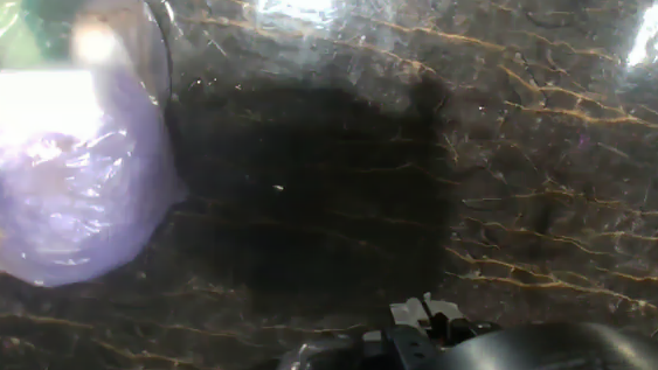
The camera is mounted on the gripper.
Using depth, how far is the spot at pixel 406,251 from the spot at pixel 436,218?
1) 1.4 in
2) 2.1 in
1
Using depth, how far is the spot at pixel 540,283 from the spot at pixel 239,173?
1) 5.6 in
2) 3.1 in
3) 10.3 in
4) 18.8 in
3
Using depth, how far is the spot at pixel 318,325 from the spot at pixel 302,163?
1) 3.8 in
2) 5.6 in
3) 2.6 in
2
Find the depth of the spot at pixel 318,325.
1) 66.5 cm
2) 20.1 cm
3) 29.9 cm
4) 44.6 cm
4
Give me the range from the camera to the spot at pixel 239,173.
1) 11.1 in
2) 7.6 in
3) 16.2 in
3
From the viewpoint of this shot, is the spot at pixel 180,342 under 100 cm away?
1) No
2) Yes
2
